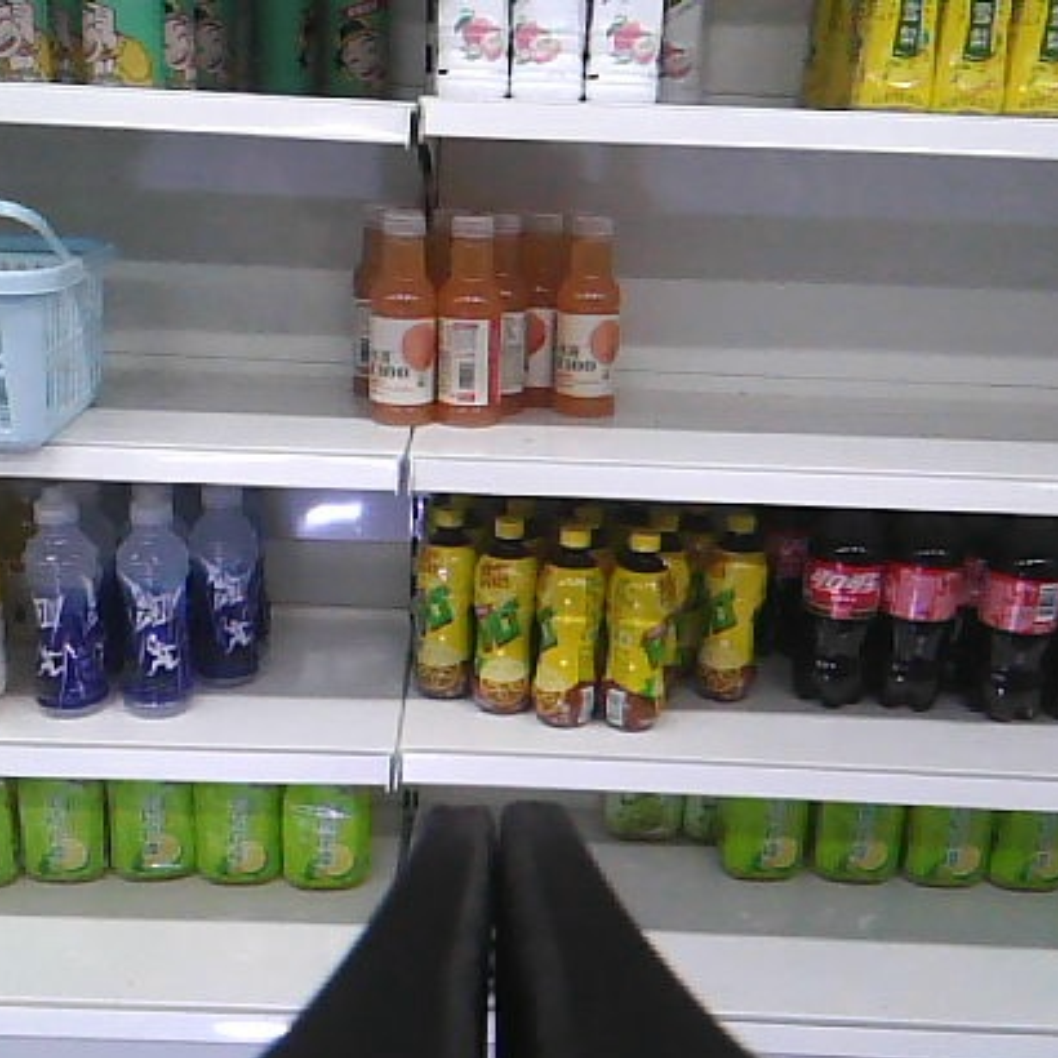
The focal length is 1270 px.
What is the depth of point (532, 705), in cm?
133.5
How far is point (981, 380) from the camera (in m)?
1.451
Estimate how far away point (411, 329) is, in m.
1.207
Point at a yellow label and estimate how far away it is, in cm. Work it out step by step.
Location: (894, 76)
Endpoints: (857, 50), (934, 57)
Size in pixels = sqrt((934 - 857)**2 + (57 - 50)**2) = 77 px
Actual size ~ 6.5 cm
Depth = focal length * actual size / size in pixels = 1270 * 6.5 / 77 = 107.2 cm
